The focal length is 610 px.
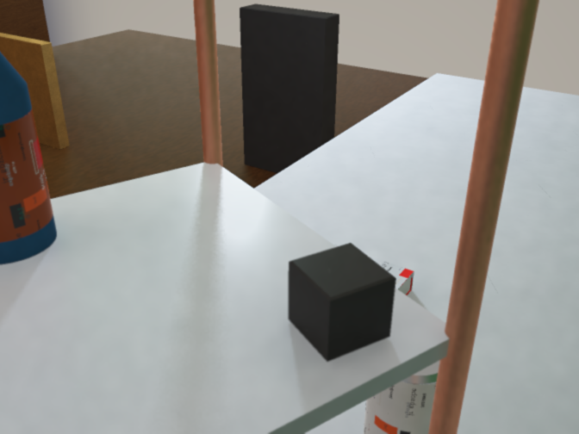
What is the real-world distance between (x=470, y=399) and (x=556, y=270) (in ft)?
0.93

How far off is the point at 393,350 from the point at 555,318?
18.75 inches

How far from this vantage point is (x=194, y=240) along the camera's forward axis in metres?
0.39

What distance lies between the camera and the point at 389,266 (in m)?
0.74

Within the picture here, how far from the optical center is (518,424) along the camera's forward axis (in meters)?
0.56

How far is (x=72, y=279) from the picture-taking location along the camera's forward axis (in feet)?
1.16

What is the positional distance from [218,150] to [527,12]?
1.011 feet

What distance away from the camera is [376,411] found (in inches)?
18.63

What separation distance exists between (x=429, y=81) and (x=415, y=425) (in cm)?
124.8

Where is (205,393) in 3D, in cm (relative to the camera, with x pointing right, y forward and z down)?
(-3.8, 27.5, 7.9)

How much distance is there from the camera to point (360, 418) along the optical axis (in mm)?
565

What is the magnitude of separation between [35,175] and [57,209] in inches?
2.76

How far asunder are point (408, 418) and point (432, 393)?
2.8 centimetres

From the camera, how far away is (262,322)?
12.57 inches

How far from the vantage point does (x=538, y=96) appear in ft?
4.81

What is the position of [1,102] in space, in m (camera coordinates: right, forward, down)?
(-0.155, 0.331, -0.062)

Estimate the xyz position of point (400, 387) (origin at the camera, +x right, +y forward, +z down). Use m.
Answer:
(0.081, 0.446, 0.126)

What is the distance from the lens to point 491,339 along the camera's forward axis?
0.67m
